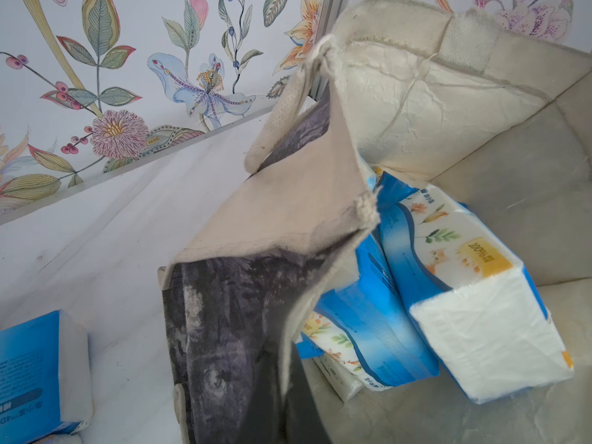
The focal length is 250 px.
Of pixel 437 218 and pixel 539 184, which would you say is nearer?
pixel 437 218

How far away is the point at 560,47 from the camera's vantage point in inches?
6.97

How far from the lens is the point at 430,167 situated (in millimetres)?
272

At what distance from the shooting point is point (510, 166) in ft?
0.721

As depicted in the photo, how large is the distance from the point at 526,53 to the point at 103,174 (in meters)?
0.551

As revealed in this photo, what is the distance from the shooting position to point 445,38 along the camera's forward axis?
0.184 metres

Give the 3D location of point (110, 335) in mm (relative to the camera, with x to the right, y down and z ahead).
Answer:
(-215, 123, 280)

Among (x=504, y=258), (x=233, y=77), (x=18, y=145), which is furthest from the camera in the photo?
(x=233, y=77)

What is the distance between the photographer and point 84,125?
1.177 feet

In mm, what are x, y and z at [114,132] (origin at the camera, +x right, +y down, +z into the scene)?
(-302, -140, 394)

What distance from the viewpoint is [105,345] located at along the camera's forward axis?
0.274 metres

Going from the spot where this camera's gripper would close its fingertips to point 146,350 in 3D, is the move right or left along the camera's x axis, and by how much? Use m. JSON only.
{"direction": "left", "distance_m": 0.167}

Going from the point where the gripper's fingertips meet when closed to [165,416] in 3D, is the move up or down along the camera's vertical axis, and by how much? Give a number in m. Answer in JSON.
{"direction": "down", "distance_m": 0.140}

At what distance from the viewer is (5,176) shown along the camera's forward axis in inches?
12.72

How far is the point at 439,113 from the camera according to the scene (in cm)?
22.3

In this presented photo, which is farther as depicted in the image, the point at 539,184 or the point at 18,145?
the point at 18,145

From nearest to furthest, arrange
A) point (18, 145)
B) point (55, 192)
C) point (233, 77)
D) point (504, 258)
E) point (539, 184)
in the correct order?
1. point (504, 258)
2. point (539, 184)
3. point (18, 145)
4. point (55, 192)
5. point (233, 77)

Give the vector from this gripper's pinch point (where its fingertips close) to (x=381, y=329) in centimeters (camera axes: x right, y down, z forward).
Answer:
(5.8, 1.4, 6.5)

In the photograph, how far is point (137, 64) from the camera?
14.20 inches

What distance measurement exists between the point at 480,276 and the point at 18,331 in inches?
14.09

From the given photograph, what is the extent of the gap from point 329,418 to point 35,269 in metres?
0.382

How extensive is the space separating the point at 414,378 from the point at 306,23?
614 millimetres

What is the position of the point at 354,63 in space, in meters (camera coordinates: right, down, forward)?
(0.046, -0.119, 0.199)

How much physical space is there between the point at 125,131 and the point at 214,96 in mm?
180

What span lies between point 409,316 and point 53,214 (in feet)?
1.511

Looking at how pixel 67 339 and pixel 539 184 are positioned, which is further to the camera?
pixel 67 339

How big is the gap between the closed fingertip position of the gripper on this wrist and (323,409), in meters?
0.177
